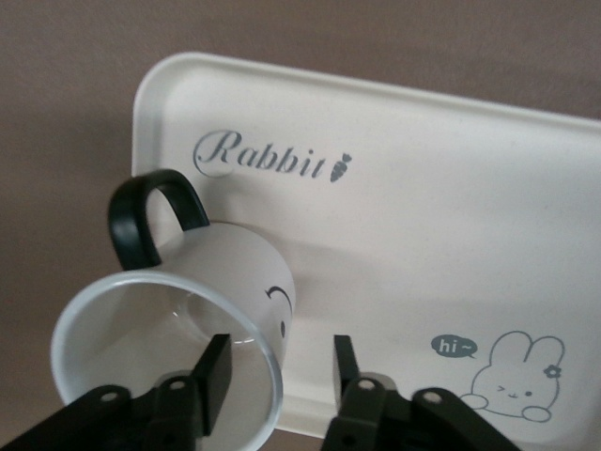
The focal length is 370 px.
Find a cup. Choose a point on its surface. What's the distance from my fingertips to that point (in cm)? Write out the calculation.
Where the fingertips would meet: at (280, 367), depth ≈ 16.4 cm
Cup: at (138, 326), depth ≈ 18.9 cm
Forward = object depth - fingertip depth = 18.9 - 16.4 = 2.5 cm
Right of the fingertips ≈ -7.6 cm
Down from the fingertips ≈ -1.1 cm
Distance = sqrt(forward^2 + right^2 + down^2) = sqrt(2.5^2 + (-7.6)^2 + (-1.1)^2) = 8.1 cm
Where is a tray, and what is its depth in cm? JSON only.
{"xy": [433, 220], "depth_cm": 20.0}
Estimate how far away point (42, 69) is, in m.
0.199
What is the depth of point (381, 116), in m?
0.186
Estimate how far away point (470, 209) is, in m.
0.196
